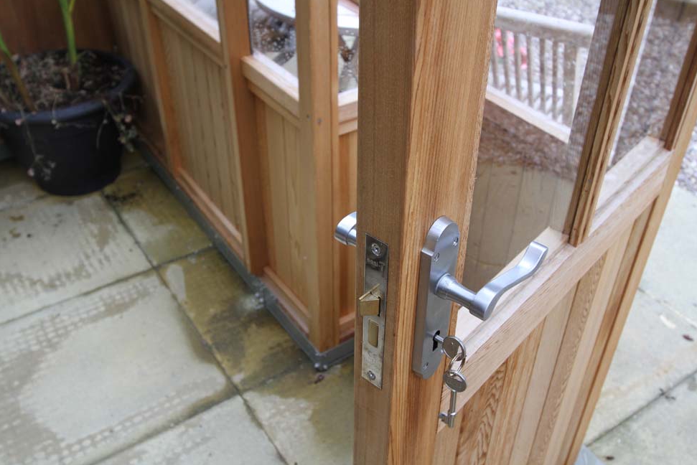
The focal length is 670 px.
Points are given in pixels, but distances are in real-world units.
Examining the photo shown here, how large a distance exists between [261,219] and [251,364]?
0.54m

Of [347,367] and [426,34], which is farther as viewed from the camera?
[347,367]

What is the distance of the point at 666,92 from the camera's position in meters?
1.31

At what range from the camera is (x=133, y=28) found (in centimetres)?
309

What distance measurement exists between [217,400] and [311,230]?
70 centimetres

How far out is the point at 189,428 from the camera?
87.2 inches

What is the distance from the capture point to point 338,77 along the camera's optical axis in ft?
6.02

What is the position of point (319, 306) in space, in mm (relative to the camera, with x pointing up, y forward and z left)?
(-249, 2251, 97)

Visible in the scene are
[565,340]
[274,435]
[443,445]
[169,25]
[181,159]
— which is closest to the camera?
[443,445]

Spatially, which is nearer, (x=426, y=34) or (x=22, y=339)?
(x=426, y=34)

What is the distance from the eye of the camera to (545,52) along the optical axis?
4.45ft

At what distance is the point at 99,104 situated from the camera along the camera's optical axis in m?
3.02

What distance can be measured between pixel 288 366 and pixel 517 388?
134 centimetres

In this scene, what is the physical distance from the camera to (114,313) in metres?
2.64

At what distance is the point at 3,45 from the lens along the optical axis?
278 cm

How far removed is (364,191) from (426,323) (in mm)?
186

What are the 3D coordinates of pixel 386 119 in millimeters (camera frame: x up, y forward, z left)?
(109, 645, -37)

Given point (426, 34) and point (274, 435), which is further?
point (274, 435)

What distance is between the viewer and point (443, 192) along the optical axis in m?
0.72

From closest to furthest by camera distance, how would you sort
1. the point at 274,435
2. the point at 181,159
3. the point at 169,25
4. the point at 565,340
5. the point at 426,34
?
the point at 426,34 < the point at 565,340 < the point at 274,435 < the point at 169,25 < the point at 181,159

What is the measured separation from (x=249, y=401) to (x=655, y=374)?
1494 mm

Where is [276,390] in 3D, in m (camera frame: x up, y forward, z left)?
(-0.56, 2.34, 0.25)

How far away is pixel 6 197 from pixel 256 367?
1702 millimetres
